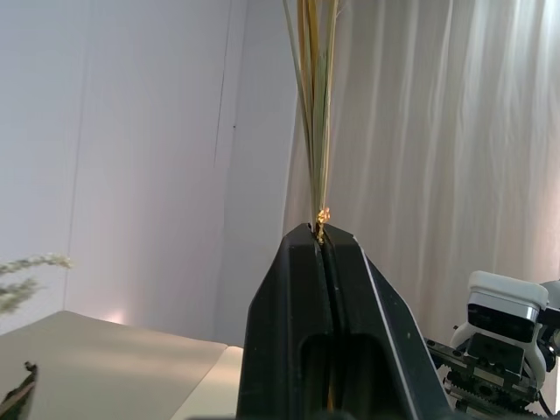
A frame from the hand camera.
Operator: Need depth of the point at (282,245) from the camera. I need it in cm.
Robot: roughly 8cm
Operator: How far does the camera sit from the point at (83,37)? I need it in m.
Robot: roughly 0.78m
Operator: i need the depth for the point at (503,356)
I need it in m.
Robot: roughly 0.23m
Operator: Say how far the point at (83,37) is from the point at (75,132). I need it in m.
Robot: roughly 0.22m
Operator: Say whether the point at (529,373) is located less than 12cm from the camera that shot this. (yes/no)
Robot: no
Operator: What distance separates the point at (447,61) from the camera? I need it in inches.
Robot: roughly 51in
